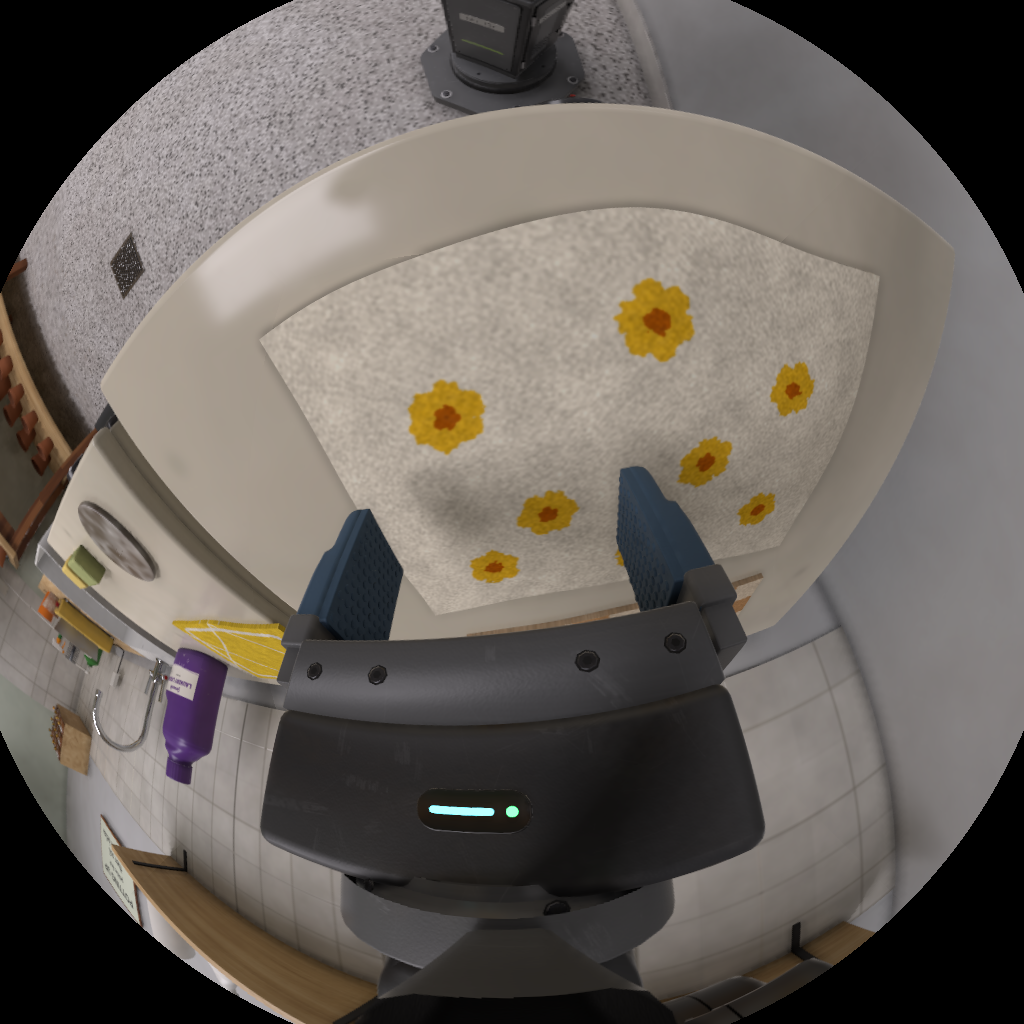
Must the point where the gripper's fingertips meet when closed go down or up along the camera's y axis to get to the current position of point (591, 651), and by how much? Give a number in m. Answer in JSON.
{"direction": "down", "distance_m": 0.021}

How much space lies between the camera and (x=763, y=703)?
0.370 m

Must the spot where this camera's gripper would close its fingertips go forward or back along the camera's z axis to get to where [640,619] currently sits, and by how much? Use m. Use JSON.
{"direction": "back", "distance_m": 0.069}

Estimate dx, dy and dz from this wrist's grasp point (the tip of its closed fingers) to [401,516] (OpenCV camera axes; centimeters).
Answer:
(-5.3, -0.3, 4.0)

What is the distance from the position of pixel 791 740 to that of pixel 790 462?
49.9cm

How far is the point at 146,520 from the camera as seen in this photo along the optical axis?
164 millimetres

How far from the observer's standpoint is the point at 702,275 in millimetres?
88

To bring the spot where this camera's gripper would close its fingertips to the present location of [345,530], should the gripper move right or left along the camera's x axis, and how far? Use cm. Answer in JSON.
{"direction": "left", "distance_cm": 5.6}

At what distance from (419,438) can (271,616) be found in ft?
1.008

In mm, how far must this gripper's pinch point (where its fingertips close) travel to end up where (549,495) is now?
47

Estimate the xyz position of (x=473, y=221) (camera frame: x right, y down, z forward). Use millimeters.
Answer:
(-13, -96, 81)

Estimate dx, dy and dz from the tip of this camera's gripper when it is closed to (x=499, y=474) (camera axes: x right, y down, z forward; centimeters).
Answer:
(-0.1, -2.3, 2.6)

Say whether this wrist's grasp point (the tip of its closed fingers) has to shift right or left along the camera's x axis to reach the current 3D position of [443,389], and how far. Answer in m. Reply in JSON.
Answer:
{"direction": "left", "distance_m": 0.021}

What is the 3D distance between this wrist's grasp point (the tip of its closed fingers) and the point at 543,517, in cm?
5.4

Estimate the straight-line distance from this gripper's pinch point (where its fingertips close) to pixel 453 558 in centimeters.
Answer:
7.9

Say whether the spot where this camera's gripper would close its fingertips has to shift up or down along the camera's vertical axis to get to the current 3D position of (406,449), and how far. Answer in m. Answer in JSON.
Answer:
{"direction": "up", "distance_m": 0.033}

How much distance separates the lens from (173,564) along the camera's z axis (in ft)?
0.684

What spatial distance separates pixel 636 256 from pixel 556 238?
0.093 ft

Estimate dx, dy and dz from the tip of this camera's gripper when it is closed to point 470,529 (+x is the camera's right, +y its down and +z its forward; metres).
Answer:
(-0.017, 0.004, 0.052)

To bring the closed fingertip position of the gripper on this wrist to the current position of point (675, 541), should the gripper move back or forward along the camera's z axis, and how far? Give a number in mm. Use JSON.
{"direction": "back", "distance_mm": 47}
